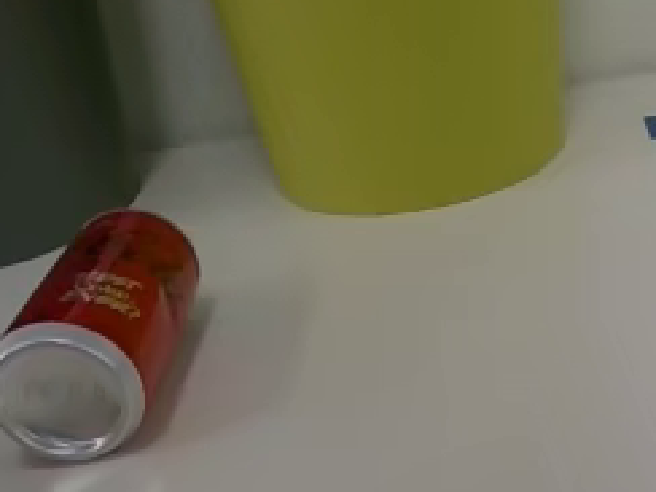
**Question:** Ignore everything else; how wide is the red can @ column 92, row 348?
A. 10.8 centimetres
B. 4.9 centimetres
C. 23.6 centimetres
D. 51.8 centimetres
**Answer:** B

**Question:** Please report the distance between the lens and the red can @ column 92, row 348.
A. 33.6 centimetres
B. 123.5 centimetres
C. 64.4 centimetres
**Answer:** A

